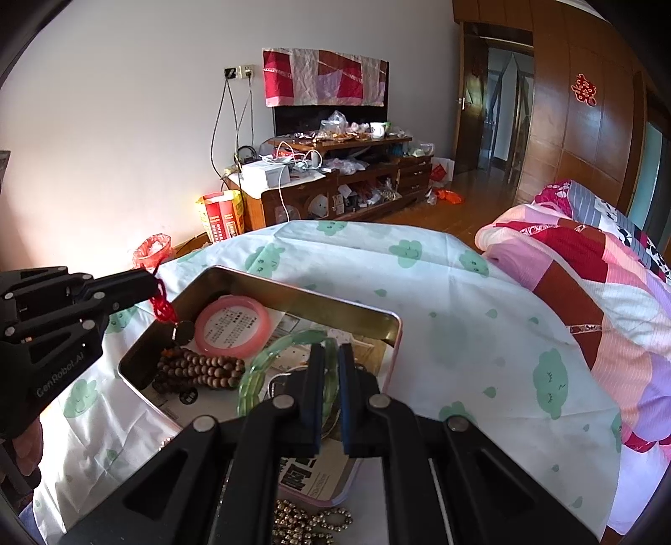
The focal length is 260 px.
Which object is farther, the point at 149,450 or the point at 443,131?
the point at 443,131

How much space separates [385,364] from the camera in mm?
203

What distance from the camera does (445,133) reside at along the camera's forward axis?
2.226m

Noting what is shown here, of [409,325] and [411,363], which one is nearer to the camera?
[411,363]

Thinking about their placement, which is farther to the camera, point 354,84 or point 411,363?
point 354,84

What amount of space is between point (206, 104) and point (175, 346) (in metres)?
1.373

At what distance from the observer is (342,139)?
1188 mm

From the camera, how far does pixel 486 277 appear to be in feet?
0.901

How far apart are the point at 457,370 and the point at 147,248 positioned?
146.6 cm

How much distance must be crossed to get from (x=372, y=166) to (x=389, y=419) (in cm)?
157.7

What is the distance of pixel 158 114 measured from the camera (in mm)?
868

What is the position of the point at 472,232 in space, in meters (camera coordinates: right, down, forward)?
(1.035, -0.381, 1.603)

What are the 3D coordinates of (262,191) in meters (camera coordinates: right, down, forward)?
(-0.286, -0.410, 1.046)

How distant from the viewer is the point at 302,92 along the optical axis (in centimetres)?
111.3

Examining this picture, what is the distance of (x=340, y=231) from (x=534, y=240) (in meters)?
0.433

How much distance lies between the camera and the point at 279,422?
0.068m

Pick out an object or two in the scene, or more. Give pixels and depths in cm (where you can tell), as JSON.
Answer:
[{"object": "tabletop", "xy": [461, 336], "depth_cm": 22.3}, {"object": "pink bangle", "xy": [233, 323]}, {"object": "open tin", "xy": [294, 289], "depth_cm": 22.2}, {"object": "quilt", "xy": [587, 268]}]

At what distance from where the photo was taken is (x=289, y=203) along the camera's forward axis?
1164 mm
